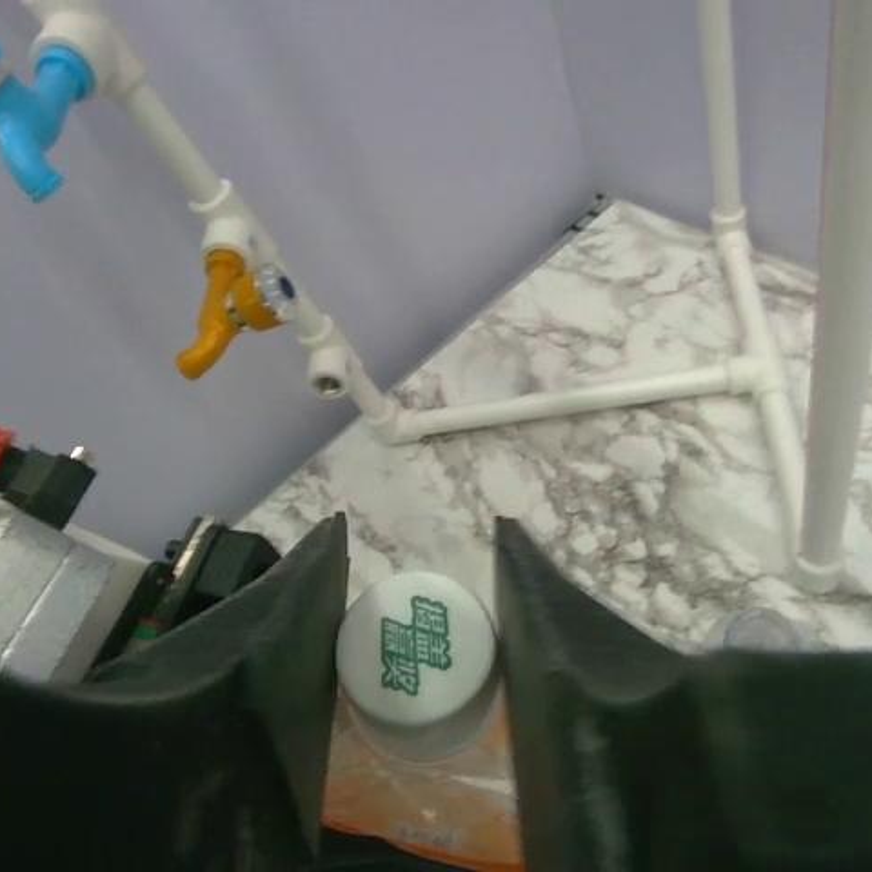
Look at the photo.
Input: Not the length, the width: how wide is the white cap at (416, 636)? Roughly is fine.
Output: I'd put it at 3cm.
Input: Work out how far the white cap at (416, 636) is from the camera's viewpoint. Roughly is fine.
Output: I'd say 12cm.
